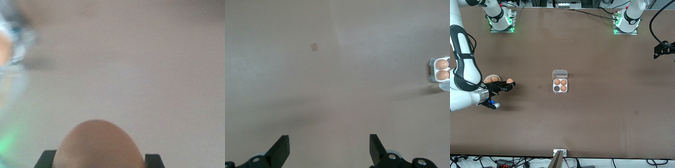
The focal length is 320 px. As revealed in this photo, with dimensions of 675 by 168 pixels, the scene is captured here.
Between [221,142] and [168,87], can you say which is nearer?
[168,87]

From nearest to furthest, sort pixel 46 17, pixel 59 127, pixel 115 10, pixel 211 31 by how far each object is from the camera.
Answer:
pixel 211 31 → pixel 115 10 → pixel 46 17 → pixel 59 127

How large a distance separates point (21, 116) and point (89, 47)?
32.9 cm

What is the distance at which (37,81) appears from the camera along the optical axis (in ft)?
1.708

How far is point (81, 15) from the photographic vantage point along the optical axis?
0.352 m

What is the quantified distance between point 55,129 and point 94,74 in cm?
24.7

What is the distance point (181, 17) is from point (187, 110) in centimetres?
15.1

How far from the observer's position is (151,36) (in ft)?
1.092

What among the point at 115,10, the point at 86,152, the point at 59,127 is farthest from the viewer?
the point at 59,127

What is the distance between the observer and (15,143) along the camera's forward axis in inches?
32.26

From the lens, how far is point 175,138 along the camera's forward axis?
47.6 centimetres

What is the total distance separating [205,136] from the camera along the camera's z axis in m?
0.438

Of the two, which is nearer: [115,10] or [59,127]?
[115,10]

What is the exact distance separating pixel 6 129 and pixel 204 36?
23.20 inches

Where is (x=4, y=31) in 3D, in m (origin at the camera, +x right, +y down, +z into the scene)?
(-0.128, -0.062, 0.381)

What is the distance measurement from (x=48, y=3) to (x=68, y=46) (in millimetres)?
67

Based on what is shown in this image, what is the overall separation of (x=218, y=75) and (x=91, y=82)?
183 mm

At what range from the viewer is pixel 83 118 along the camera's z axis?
1.813 ft

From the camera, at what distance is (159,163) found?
0.148 metres

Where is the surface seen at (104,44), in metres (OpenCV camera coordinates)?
(-0.010, -0.047, 0.375)

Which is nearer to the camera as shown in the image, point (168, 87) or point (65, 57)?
point (168, 87)

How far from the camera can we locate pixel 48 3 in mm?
361

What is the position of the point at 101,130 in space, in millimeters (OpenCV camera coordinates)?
(-5, 20, 146)
